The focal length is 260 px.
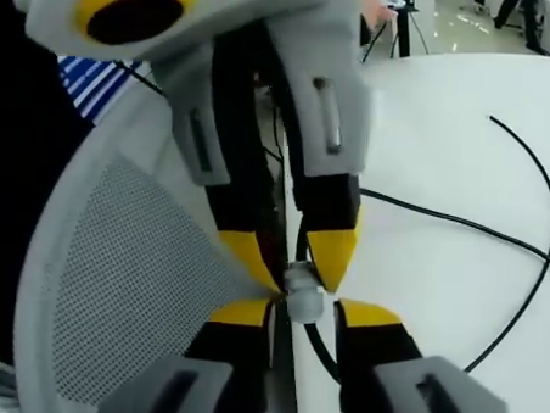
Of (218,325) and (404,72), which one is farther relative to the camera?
(404,72)

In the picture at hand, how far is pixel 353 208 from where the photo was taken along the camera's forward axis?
92 millimetres

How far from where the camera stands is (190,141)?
10.3 cm

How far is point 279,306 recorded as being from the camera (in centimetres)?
28.1

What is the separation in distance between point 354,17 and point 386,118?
0.374 m

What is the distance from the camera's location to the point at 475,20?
2.144 metres

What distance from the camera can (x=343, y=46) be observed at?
66 mm

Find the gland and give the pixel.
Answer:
[302,292]

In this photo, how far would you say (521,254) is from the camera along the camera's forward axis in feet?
0.641

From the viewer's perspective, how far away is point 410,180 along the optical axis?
12.07 inches

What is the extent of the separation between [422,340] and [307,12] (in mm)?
277

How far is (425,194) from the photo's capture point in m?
0.289

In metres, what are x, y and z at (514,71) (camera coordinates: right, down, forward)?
(0.585, -0.330, 0.355)

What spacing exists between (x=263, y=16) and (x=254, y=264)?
0.339 feet

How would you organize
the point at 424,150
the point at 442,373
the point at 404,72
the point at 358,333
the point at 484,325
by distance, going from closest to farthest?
the point at 442,373 < the point at 358,333 < the point at 484,325 < the point at 424,150 < the point at 404,72

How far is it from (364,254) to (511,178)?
25.1 cm

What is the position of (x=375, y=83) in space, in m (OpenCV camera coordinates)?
(0.201, -0.251, 0.452)

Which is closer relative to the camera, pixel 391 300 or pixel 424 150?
pixel 391 300
